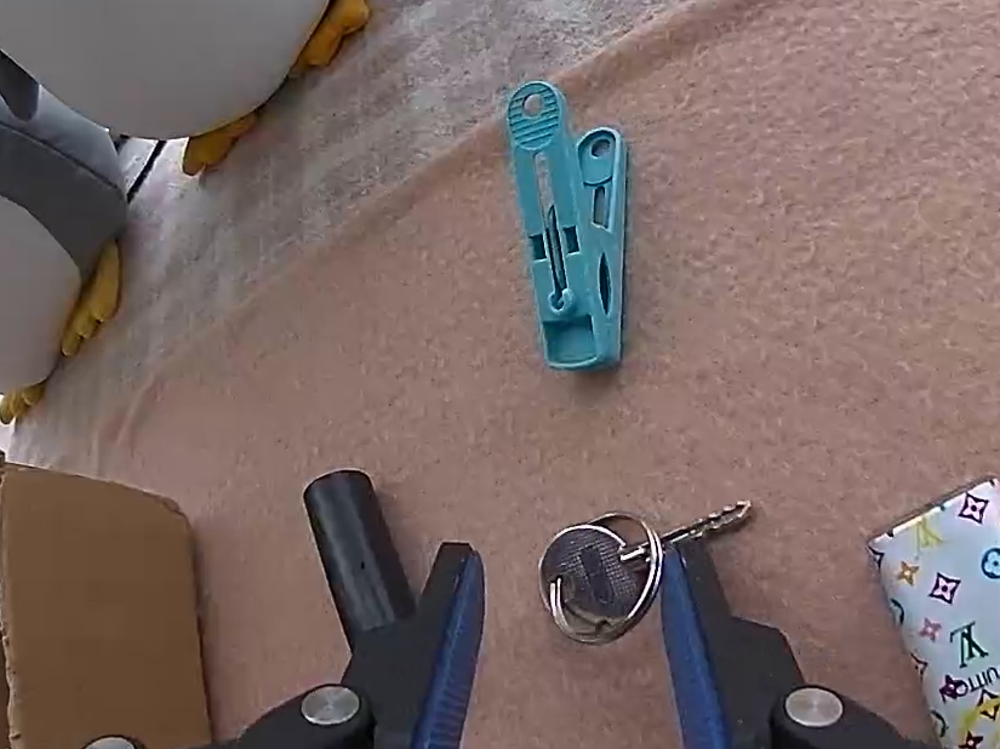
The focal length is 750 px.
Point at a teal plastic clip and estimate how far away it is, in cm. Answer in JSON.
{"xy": [569, 177], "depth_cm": 13.8}
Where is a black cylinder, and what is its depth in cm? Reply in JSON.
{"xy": [347, 522], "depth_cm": 15.6}
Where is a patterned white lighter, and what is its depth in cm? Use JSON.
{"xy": [966, 593], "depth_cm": 9.2}
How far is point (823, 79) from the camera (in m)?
0.138
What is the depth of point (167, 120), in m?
0.243
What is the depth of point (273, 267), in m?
0.225
